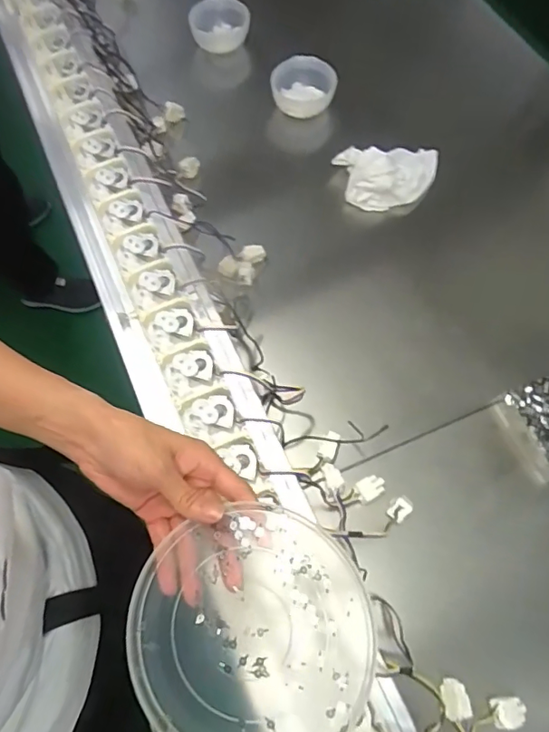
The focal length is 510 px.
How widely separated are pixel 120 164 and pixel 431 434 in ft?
1.547

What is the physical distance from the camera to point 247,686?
0.317 meters

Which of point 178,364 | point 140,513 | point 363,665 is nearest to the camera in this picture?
point 363,665

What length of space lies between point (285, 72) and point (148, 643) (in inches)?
31.82

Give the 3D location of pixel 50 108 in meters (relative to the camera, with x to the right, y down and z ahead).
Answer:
(-0.270, -0.308, 0.608)

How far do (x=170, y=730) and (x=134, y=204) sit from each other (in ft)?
1.555

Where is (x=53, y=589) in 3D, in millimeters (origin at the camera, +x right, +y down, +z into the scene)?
(-182, 184, 405)

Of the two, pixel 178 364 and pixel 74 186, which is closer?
pixel 178 364

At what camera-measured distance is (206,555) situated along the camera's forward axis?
0.353 m

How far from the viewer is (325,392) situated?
715 millimetres

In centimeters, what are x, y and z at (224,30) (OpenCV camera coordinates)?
(-8.5, -55.3, 86.2)

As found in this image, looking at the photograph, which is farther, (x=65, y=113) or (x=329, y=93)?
(x=329, y=93)

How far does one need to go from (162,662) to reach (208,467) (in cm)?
13.1

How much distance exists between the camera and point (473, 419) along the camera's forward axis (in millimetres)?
623

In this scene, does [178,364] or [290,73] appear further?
[290,73]

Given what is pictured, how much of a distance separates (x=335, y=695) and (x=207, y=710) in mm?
82

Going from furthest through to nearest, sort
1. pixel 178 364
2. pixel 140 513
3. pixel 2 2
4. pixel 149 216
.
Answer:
pixel 2 2 > pixel 149 216 > pixel 178 364 > pixel 140 513

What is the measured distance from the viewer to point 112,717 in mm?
490

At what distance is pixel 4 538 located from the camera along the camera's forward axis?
0.253m

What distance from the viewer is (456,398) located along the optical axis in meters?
0.653

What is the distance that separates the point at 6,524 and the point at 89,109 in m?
0.517

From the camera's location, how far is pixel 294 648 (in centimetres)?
32.1

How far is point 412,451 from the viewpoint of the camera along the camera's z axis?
0.616 meters
